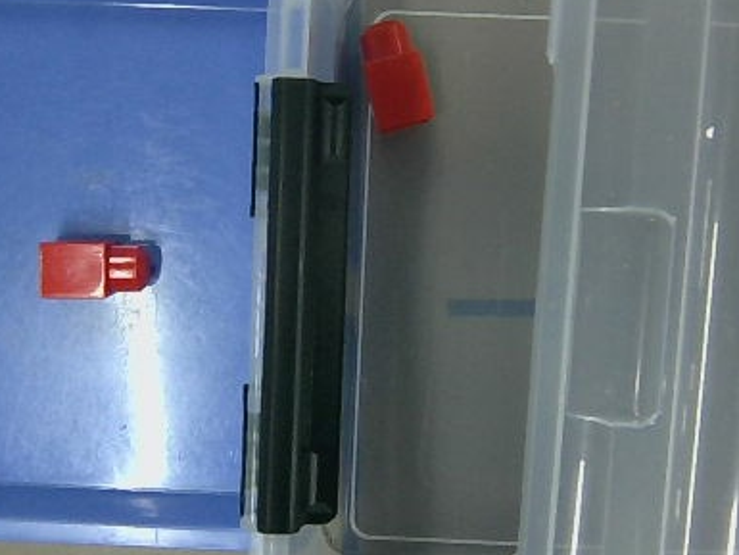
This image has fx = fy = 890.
Prompt: distance camera the spot at pixel (146, 294)
Use inches.
Response: 20.1 inches, roughly.

Prompt: Camera-to-spot at pixel (315, 400) range (inches)?
Response: Depth: 13.9 inches.

Prompt: what is distance of the spot at pixel (235, 258) to the camera
Use inches.
Response: It's roughly 20.1 inches from the lens.

Prompt: depth of the spot at pixel (492, 262)
Use inches.
Response: The camera is 20.3 inches from the spot at pixel (492, 262).

Prompt: Estimate how far the spot at pixel (311, 156) lies from the spot at pixel (96, 323) in the physical scene. Use inches.
Response: About 9.1 inches, straight-line.

Prompt: What's the camera depth reading for the spot at pixel (311, 156) (inches)?
Response: Around 13.4 inches.

Prompt: Give me the depth of the spot at pixel (96, 323). Use inches.
Response: I'd say 20.1 inches.

